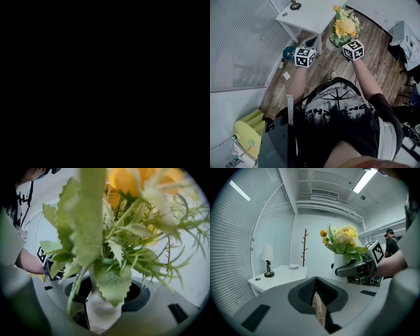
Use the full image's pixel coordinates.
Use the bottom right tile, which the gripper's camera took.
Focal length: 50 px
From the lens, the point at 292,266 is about 0.80 m away.
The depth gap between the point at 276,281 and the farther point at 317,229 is 1.32 m.
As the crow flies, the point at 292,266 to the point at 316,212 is 2.16 m.
